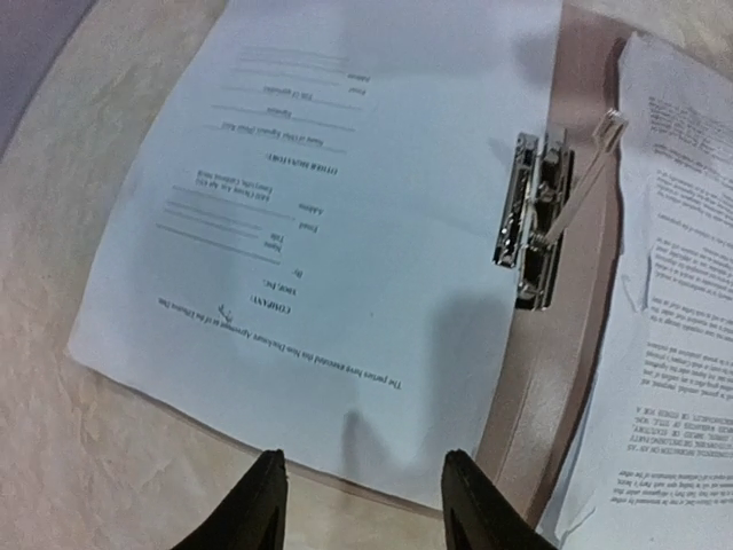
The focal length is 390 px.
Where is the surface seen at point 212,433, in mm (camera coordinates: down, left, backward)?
(82, 75, -173)

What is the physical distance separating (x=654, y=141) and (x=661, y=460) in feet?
0.554

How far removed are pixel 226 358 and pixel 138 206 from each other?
0.105 meters

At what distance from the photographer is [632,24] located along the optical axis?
184 mm

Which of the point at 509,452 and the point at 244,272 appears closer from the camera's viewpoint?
the point at 509,452

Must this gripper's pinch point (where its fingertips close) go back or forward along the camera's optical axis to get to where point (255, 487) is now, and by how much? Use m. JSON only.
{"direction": "back", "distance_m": 0.020}

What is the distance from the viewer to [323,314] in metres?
0.175

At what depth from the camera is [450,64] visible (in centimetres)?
19.1

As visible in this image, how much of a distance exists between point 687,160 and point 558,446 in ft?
0.565

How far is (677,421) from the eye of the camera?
0.465ft

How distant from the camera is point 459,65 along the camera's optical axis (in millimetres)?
190

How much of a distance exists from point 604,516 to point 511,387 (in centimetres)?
8.7

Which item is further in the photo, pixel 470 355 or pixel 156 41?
pixel 156 41

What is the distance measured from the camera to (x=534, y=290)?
165 millimetres

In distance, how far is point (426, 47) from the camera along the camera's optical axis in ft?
0.638

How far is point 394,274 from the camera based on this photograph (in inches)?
6.86

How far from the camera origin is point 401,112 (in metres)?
0.188

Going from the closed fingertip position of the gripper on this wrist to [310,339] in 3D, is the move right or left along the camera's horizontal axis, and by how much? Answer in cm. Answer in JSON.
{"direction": "left", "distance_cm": 2.4}

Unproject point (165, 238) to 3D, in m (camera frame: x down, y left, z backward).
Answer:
(-0.016, 0.108, -0.194)

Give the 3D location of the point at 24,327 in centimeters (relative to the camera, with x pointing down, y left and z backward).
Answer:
(4.1, 24.0, -20.2)

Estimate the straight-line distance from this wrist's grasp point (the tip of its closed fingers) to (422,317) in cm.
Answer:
8.7

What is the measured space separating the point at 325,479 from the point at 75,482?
0.175 meters

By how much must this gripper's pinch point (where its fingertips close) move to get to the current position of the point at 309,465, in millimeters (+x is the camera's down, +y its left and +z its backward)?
(38, 25, -72)

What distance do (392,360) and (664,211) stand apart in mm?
161

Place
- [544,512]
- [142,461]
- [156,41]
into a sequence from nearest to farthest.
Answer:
[544,512] < [142,461] < [156,41]

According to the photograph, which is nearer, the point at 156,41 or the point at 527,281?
the point at 527,281

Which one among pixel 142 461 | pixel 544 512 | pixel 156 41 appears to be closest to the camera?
pixel 544 512
